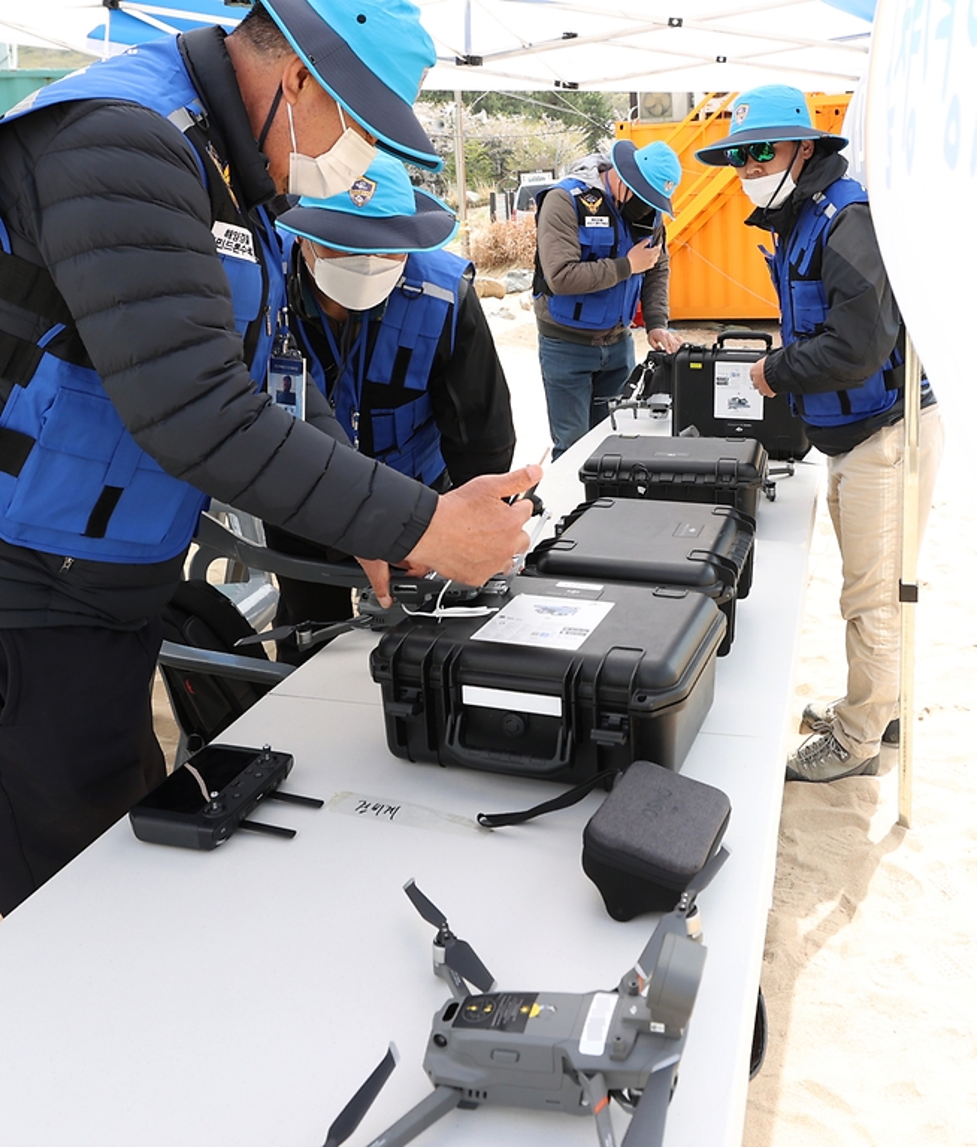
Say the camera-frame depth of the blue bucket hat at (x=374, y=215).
8.9 feet
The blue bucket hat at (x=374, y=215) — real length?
1.0 feet
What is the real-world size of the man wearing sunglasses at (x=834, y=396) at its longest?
4.8 feet
